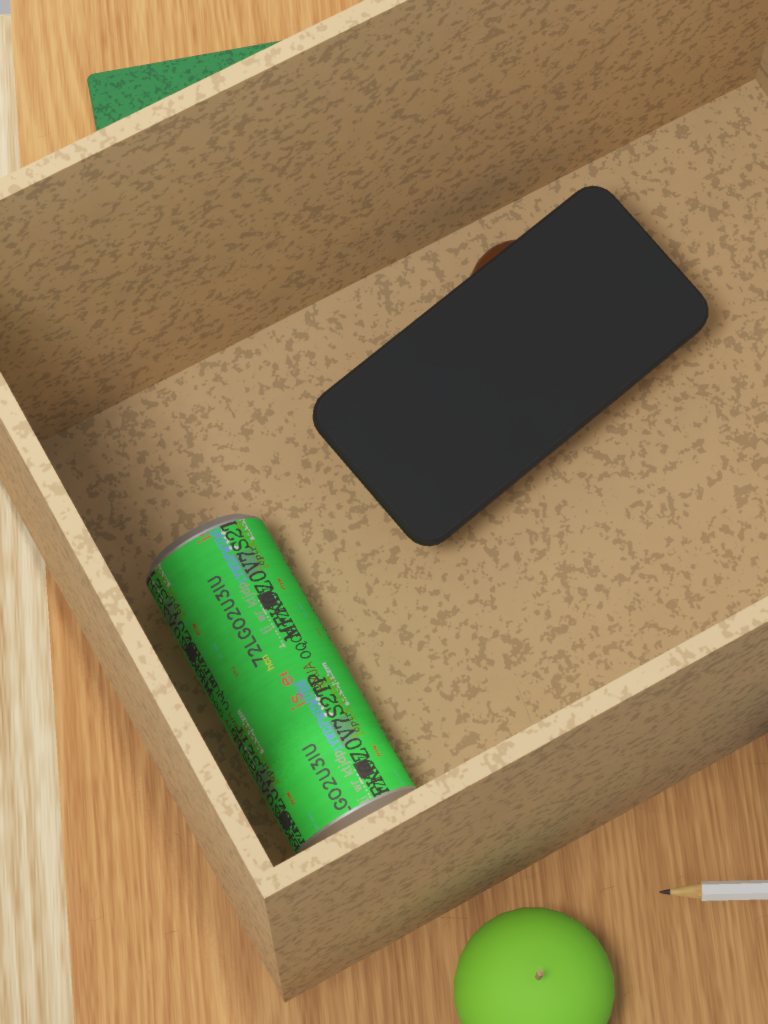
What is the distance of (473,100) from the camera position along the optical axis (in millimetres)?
1004

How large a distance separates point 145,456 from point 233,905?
194mm

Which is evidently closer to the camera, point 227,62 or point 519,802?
point 519,802

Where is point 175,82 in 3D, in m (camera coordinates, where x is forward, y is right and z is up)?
(1.108, -0.089, 0.184)

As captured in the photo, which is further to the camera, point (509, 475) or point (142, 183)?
point (509, 475)

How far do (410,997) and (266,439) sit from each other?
0.782 feet

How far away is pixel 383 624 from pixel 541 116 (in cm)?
21.6

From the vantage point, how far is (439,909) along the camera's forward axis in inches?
39.50

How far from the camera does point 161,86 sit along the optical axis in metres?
1.107

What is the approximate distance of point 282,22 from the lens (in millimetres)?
1148

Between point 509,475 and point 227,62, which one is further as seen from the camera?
point 227,62

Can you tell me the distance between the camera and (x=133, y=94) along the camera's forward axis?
110.6cm

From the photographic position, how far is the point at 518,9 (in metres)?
0.955

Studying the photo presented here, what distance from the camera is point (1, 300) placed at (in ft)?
3.097

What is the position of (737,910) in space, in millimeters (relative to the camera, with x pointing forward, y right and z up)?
(1021, 139, -157)

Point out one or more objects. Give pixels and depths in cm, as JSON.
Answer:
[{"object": "phone", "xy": [509, 365], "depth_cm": 104.2}]

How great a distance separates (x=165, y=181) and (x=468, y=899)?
0.307 meters

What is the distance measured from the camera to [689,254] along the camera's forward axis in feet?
3.641
